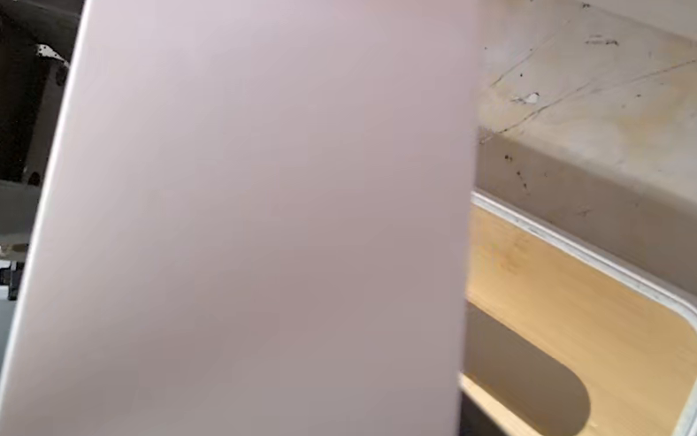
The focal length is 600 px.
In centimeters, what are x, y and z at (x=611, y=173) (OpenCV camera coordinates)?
(12.9, -2.6, 36.5)

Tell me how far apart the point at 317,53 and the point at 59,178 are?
39 millimetres

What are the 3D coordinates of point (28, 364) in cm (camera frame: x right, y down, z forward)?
(-3.9, 1.8, 7.1)

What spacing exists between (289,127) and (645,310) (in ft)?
0.82

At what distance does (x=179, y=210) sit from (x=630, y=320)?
262mm

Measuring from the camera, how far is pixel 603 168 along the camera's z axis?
14.45 inches

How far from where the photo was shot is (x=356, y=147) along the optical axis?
85mm

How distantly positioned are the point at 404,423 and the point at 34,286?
0.05 meters

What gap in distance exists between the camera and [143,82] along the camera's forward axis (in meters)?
0.07

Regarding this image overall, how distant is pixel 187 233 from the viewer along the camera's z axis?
0.08 m

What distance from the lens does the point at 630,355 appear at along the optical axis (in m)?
0.30

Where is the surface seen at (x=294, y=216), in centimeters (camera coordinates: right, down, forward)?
(-0.8, 0.0, 8.2)

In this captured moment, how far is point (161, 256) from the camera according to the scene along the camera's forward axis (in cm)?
7.5

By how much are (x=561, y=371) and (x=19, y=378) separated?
27.8 centimetres

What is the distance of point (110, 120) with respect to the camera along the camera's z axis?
0.238 feet

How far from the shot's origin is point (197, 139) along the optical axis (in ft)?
0.25

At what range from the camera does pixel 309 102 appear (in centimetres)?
8.3
